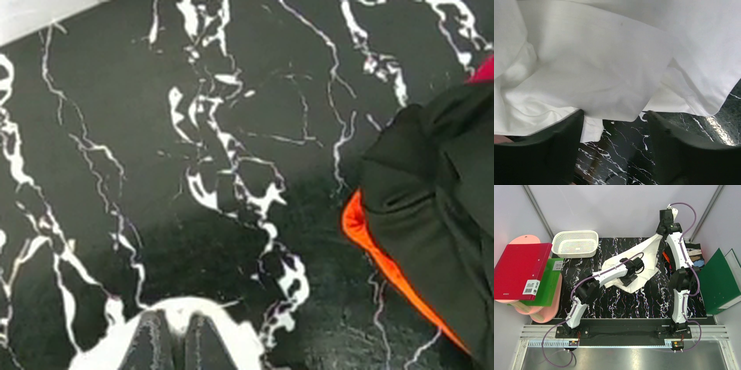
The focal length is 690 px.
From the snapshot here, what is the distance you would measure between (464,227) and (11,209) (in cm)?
26.0

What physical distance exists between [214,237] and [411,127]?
0.128 metres

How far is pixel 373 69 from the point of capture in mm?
417

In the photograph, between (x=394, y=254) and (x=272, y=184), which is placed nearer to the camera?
(x=394, y=254)

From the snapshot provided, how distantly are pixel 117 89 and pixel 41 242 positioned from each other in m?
0.104

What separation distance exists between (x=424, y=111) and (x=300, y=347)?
0.145 meters

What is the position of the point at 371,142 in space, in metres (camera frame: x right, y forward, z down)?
(0.071, 0.409, -0.024)

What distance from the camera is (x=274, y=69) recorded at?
0.420 meters

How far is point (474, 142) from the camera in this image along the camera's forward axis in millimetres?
292

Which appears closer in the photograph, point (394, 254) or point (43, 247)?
point (394, 254)

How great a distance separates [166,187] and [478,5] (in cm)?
20.9

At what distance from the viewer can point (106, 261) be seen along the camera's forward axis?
404 millimetres

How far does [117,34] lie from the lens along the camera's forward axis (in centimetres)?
42.9

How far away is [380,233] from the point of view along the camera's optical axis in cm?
33.8

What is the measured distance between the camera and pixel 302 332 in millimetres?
391

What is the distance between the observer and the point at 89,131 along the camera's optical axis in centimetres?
41.9

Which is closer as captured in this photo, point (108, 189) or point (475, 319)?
point (475, 319)

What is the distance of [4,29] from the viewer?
41.8 centimetres

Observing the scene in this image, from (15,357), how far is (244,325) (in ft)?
0.455

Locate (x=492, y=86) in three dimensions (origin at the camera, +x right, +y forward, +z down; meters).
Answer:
(0.109, 0.322, -0.043)

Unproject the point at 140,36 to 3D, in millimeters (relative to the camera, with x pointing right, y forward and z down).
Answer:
(-66, 428, -91)
